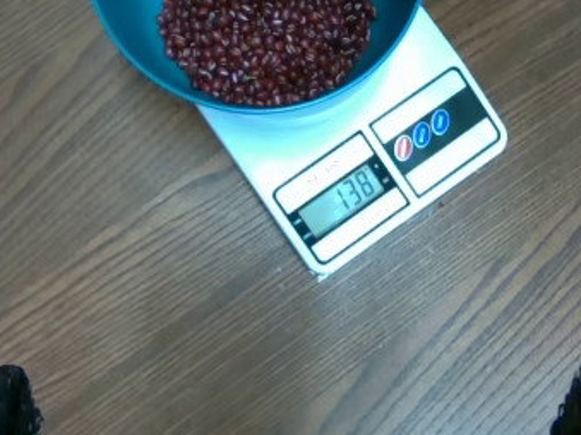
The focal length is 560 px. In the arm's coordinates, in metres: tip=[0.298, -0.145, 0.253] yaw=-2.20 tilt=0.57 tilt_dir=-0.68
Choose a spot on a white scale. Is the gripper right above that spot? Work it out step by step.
White scale: at (353, 160)
Spot straight below the gripper: (292, 300)
Gap right in the picture ≈ 0.037 m
Gap up in the picture ≈ 0.087 m
Picture right, in the arm's axes = (cos(yaw), sin(yaw)) = (cos(-2.20), sin(-2.20)) = (-0.589, -0.808)
Picture up, in the arm's axes = (-sin(yaw), cos(yaw)) = (0.808, -0.589)
Move = gap right · picture right + gap up · picture up = 0.037 · (-0.589, -0.808) + 0.087 · (0.808, -0.589) = (0.049, -0.081) m
Goal = tip + move = (0.298, -0.145) + (0.049, -0.081) = (0.347, -0.226) m
Length of the move = √(0.049² + (-0.081)²) = 0.095 m
Lined up (within 0.02 m)? 0.095 ≥ 0.02, so no
